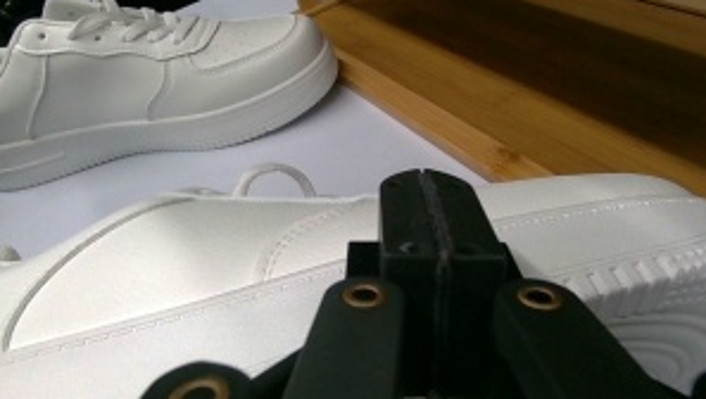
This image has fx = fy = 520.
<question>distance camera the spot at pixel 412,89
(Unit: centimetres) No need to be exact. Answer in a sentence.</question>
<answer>The spot at pixel 412,89 sits 35cm from the camera.</answer>
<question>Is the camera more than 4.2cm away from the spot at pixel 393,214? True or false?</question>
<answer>true</answer>
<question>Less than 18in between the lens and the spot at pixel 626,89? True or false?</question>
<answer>true</answer>
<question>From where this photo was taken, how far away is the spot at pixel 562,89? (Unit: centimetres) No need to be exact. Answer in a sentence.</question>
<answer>The spot at pixel 562,89 sits 31cm from the camera.</answer>
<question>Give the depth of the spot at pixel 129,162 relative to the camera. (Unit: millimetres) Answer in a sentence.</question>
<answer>Seen from the camera, the spot at pixel 129,162 lies at a depth of 375mm.</answer>
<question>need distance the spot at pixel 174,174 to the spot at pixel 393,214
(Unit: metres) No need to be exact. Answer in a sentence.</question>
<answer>The Euclidean distance from the spot at pixel 174,174 to the spot at pixel 393,214 measures 0.29m.</answer>
